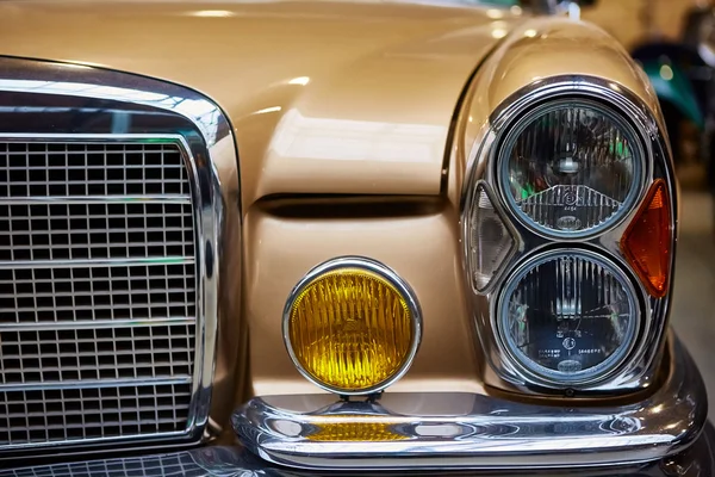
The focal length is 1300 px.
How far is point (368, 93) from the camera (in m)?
1.36
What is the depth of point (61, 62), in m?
1.33
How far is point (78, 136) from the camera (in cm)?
128.7
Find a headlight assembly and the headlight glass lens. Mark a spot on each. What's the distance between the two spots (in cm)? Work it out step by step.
Headlight assembly: at (571, 239), depth ≈ 128.1 cm
Headlight glass lens: at (571, 167), depth ≈ 128.0 cm
Difference in the image plane ≈ 7.0 cm
Depth difference = 128.1 − 128.0 = 0.1 cm
Total distance = √(difference in the image plane² + depth difference²) = √(7.0² + 0.1²) = 7.0 cm
